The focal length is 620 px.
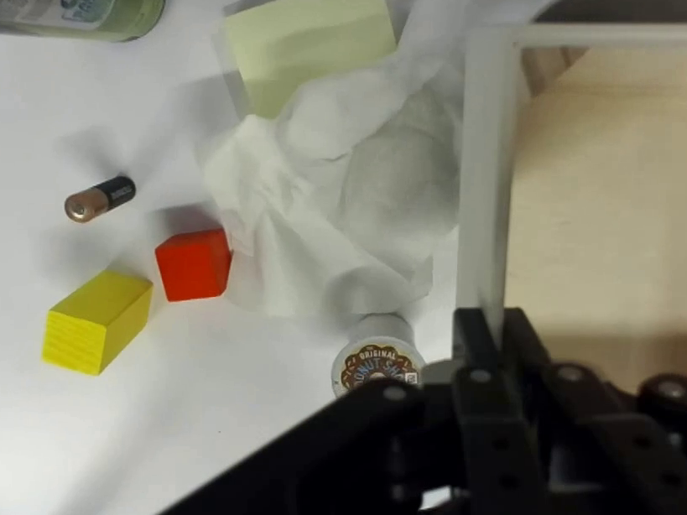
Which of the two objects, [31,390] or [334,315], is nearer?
[334,315]

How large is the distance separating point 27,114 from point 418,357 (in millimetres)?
231

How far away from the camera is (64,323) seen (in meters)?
0.289

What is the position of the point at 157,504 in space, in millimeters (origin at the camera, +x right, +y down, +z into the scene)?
(-118, 158, 397)

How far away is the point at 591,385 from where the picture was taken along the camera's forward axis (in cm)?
12.1

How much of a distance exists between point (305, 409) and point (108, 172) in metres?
0.171

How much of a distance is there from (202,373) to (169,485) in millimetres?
85

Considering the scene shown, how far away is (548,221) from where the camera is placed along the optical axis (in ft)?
0.694

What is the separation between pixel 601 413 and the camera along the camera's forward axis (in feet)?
0.346

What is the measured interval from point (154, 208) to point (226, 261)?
0.047 m

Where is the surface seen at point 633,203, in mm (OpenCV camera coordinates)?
(101, -19, 208)

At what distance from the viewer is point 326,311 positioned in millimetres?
335

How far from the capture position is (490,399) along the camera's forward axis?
0.116m

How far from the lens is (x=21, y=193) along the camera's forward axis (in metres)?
0.336

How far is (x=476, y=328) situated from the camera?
15.2 cm

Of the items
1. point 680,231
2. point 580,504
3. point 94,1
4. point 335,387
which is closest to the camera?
point 580,504

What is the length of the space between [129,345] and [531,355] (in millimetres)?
280

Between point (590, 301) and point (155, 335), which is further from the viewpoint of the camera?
point (155, 335)

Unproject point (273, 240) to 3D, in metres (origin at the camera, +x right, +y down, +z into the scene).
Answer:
(-0.036, -0.009, 0.320)

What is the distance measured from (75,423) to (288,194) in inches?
7.95

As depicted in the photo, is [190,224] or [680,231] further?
[190,224]

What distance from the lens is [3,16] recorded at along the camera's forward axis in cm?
19.5

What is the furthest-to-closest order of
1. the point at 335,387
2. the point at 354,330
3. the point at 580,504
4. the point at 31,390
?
1. the point at 31,390
2. the point at 354,330
3. the point at 335,387
4. the point at 580,504
